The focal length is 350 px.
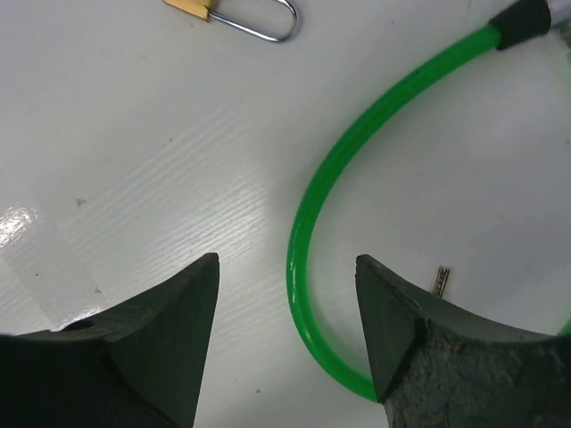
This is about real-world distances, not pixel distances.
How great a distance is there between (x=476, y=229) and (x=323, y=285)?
9.6 cm

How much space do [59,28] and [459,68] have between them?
0.751 ft

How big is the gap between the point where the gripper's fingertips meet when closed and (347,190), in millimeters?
75

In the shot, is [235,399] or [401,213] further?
[235,399]

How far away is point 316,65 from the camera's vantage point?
193mm

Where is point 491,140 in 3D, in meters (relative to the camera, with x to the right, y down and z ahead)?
(0.112, -0.043, 0.191)

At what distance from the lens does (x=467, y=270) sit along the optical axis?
208 mm

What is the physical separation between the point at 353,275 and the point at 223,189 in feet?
0.315

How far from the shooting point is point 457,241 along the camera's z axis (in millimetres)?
205

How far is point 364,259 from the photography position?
135 mm

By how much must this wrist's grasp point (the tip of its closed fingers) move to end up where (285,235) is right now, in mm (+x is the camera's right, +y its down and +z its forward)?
(-2, -8, 66)

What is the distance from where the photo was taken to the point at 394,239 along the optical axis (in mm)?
209

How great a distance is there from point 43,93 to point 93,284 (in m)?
0.126

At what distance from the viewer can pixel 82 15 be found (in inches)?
7.88

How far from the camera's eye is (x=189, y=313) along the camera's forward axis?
10.4 centimetres

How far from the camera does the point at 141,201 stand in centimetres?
22.0

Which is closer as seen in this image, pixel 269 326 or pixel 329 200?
pixel 329 200

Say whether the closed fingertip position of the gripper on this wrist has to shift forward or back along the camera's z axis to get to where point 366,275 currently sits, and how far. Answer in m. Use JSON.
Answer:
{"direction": "back", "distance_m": 0.021}

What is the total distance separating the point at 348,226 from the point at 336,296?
0.046 metres

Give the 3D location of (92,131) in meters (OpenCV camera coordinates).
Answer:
(-0.121, -0.054, 0.214)

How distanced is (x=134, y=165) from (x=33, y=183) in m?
0.072

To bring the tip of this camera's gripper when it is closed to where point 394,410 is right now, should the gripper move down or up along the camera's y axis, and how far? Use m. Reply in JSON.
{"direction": "down", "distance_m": 0.034}

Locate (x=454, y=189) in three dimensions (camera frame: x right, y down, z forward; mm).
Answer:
(95, -16, 199)

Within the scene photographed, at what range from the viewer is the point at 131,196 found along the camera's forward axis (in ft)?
0.723
